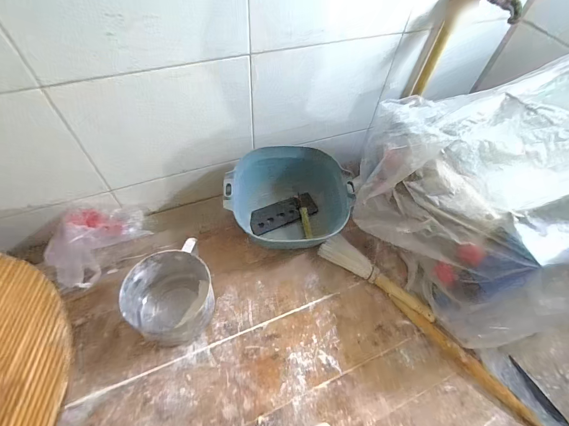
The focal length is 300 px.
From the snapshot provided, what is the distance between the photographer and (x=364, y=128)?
2.589ft

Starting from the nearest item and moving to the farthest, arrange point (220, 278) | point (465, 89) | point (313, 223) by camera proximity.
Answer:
point (220, 278), point (313, 223), point (465, 89)

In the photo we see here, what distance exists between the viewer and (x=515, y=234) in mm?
408

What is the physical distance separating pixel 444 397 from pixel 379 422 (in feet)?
0.41

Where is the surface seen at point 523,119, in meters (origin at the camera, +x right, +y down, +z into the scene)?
(0.393, -0.154, 0.498)

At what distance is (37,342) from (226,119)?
48.2 centimetres

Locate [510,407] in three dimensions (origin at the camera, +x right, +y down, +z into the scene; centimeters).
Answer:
(37.5, 32.4, 50.2)

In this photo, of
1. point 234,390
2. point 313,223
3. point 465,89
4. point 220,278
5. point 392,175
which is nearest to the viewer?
point 234,390

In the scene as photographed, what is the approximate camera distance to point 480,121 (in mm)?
511

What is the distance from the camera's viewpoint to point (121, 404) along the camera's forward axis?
0.47m

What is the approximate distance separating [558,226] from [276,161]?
49.9 cm

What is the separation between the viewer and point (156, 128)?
61.9 cm

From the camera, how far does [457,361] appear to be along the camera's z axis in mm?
534

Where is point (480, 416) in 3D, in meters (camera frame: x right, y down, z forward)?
(0.326, 0.337, 0.501)

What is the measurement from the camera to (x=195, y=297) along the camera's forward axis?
1.944 ft

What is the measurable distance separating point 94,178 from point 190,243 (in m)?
0.27

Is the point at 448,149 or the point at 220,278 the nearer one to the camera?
the point at 448,149

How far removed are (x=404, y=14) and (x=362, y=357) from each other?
0.66 m

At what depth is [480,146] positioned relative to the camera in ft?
1.65

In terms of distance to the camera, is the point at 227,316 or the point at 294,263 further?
the point at 294,263

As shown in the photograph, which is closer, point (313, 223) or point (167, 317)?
point (167, 317)

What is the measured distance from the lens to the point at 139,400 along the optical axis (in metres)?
0.48

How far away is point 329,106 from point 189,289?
0.54m
